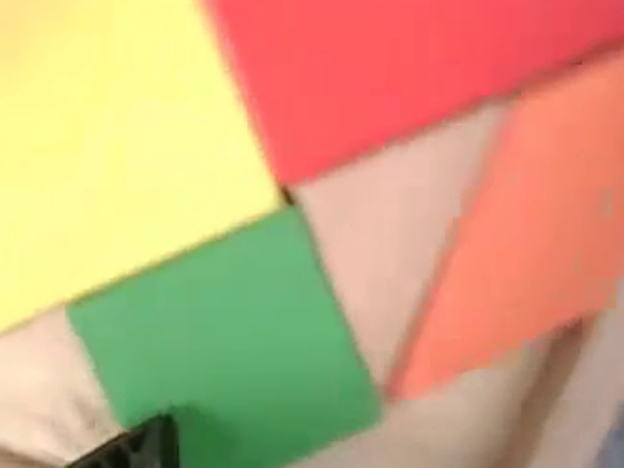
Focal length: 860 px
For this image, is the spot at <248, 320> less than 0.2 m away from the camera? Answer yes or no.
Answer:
yes
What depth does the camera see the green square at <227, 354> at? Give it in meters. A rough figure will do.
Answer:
approximately 0.13 m
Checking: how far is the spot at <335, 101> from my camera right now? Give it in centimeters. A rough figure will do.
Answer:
approximately 14 cm
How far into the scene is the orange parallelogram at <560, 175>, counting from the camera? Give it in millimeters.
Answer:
approximately 143 mm
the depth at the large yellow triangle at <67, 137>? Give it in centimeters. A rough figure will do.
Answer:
approximately 13 cm
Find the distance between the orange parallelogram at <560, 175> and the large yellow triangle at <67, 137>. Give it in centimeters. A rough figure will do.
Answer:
approximately 8 cm
